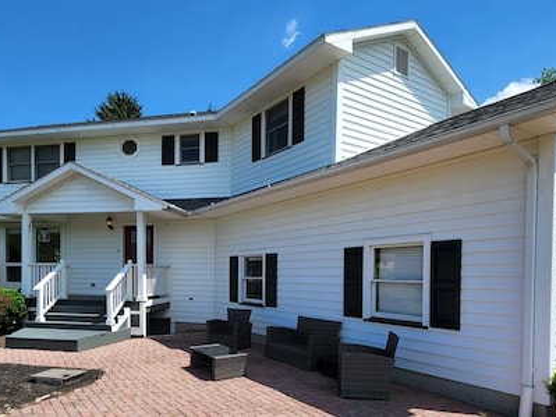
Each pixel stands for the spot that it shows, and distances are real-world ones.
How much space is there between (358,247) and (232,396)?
3.18 m

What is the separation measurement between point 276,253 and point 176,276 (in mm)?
4012

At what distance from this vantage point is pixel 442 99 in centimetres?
1211

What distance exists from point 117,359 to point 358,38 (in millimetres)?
8094

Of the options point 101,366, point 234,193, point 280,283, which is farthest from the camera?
point 234,193

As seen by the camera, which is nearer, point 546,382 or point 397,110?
point 546,382

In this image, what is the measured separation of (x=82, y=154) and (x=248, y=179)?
5792mm

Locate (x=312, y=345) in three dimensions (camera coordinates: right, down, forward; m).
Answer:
(0.57, 2.29, 7.38)

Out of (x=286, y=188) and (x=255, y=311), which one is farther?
(x=255, y=311)

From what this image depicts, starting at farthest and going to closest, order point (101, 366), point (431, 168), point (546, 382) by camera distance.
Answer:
point (101, 366) > point (431, 168) > point (546, 382)

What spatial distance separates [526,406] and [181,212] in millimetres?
8349

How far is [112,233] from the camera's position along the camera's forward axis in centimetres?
1290

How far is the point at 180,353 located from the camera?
28.6 feet

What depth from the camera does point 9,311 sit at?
10.5 m

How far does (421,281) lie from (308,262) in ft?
8.88

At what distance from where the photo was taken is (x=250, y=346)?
376 inches

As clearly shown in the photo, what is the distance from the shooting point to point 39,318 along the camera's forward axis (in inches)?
409

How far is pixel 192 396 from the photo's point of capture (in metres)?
5.85

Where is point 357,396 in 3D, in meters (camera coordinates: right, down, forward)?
(1.04, 2.48, 5.84)

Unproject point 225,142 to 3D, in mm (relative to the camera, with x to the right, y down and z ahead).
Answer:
(-1595, -1954, 12932)

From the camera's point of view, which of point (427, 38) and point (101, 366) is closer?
point (101, 366)

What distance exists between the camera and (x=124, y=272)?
10737 millimetres

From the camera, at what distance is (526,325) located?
5.13 m
